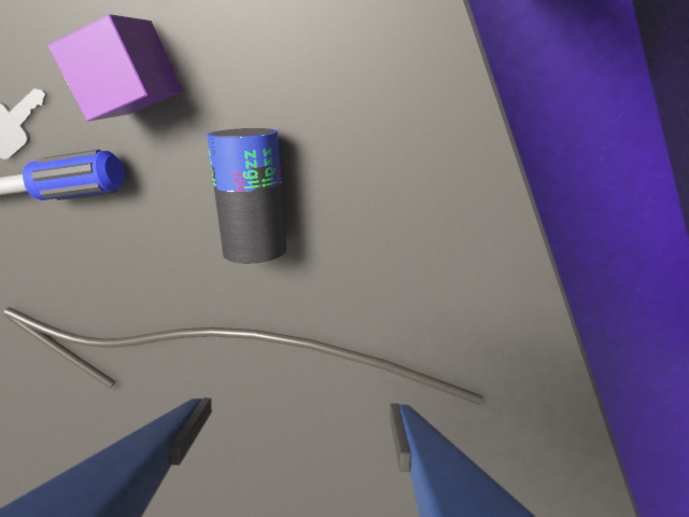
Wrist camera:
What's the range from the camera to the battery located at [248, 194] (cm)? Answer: 21.8 centimeters.
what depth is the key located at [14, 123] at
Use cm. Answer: 25.6 centimeters.
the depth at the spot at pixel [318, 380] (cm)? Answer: 29.2 centimeters.
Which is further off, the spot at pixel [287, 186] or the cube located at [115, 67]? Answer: The spot at pixel [287, 186].
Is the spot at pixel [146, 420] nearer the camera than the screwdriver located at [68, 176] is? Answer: Nope.
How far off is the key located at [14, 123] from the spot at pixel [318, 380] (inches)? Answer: 8.8 inches.
